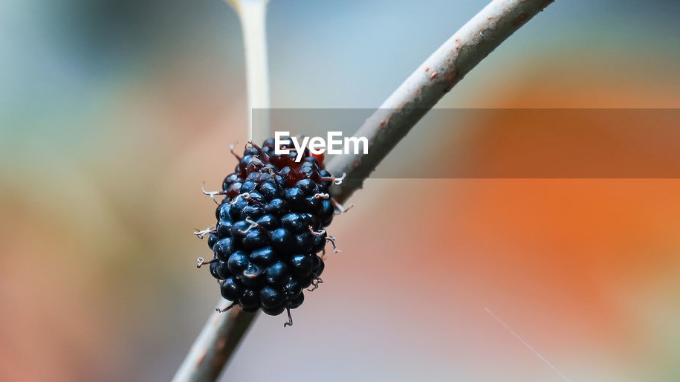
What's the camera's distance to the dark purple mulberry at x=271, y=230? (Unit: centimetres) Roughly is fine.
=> 11
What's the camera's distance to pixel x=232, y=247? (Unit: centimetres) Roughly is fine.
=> 11
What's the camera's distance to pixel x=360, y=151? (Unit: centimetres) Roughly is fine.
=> 10
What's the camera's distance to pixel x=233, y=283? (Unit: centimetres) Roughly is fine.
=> 10
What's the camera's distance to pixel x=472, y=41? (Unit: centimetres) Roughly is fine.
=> 10
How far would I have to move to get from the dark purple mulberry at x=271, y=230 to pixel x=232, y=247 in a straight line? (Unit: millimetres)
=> 5
